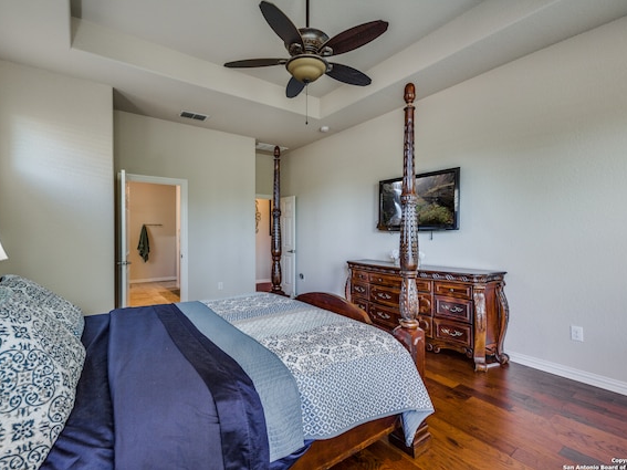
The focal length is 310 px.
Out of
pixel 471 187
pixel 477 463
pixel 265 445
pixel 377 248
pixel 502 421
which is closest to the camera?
pixel 265 445

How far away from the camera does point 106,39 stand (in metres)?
2.88

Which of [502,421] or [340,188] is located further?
[340,188]

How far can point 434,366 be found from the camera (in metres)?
2.95

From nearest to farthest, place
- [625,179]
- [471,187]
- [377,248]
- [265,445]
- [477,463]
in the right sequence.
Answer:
[265,445] → [477,463] → [625,179] → [471,187] → [377,248]

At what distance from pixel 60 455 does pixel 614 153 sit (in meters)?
3.72

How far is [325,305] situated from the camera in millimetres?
2377

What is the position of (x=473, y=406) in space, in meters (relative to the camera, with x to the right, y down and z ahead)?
(1.14, 1.22, 2.26)

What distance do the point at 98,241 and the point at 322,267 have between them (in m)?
3.27

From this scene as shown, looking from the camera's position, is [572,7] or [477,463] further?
[572,7]

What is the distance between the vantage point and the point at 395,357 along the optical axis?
5.28 ft

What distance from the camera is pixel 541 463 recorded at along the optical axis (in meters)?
1.70

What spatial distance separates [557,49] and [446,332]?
2727 millimetres

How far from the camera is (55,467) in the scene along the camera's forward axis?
819mm

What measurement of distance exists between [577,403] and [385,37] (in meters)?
3.47

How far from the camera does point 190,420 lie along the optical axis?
1012mm

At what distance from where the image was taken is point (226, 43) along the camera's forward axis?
317 cm

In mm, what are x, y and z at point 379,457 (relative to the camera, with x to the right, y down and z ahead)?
(366, 1232, 1739)

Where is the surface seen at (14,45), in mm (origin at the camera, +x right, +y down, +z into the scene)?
(-2646, -1674, 2676)

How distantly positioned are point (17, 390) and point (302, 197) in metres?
5.28

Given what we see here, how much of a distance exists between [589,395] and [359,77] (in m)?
3.06

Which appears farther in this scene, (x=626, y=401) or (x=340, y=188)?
(x=340, y=188)

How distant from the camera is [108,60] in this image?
2.89 meters
